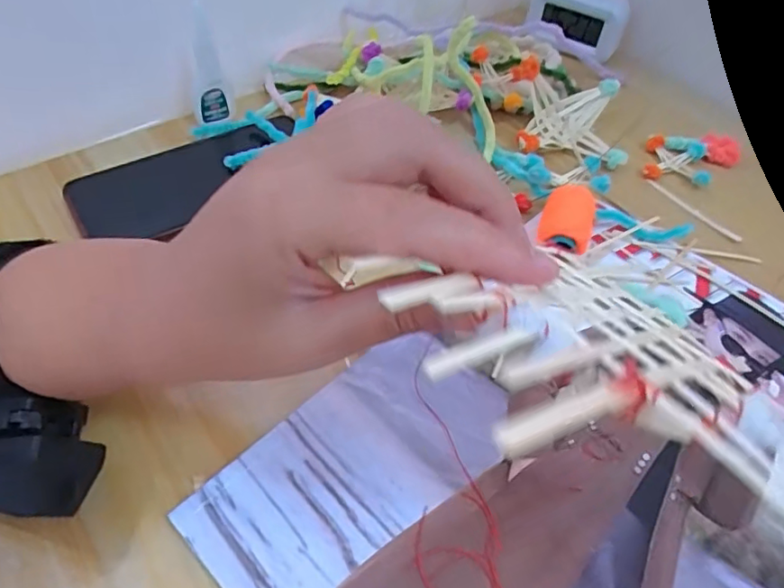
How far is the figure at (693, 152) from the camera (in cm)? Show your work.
Edge pixels: (644, 147), (740, 147)
True size ≈ 7.2 cm
Size in pixels = 740 − 644 = 96 px
Focal length ≈ 570 px
Depth = focal length × true size ÷ size in pixels = 570 × 7.2 ÷ 96 = 42.8 cm
